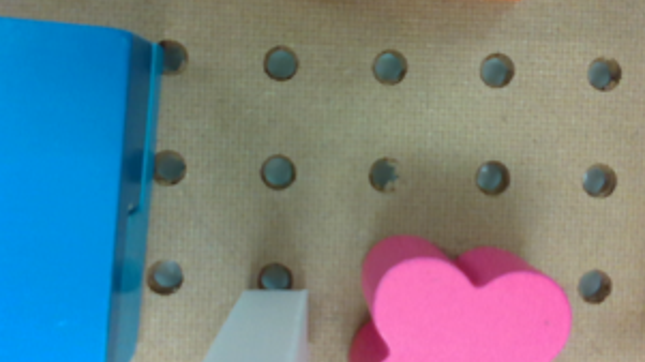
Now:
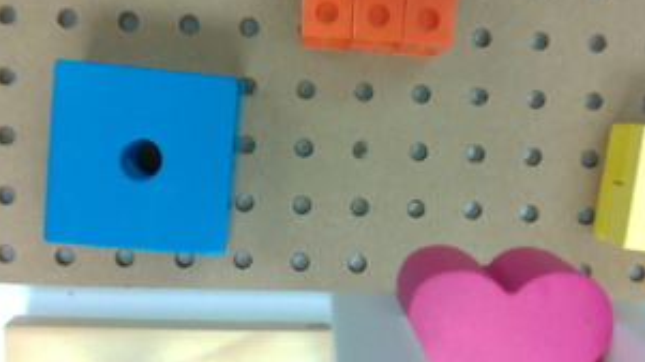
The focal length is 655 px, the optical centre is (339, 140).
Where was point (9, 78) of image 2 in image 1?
out of view
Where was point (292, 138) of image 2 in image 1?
[256, 154]
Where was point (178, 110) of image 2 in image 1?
[2, 97]
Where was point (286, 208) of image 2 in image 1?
[244, 287]
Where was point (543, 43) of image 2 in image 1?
out of view
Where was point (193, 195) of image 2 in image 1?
[37, 280]
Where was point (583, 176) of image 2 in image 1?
out of view
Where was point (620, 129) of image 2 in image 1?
out of view
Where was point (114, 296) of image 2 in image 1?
out of view
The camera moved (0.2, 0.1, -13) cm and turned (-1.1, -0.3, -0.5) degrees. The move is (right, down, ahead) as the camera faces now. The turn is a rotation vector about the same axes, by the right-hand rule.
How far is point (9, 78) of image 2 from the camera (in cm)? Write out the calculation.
Same point in image 1: out of view, so can't triangulate
Estimated depth: about 27.5 cm
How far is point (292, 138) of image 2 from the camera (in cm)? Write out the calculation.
Same point in image 1: (256, 154)
Lens distortion: small
Corrected for the turn = (256, 154) rotated by (1.1, 0.3, 0.5) degrees = (259, 141)
Disparity in x = 259 - 292 = -33 px
Pixels from centre = 259 - 339 = -80 px
Depth = (focal length * move right - pixels from centre * move ahead) / disparity = (655 * 0.2 - (-80) * (-13)) / (-33) = (131 - 1040) / (-33) = -909 / (-33) = 27.5 cm
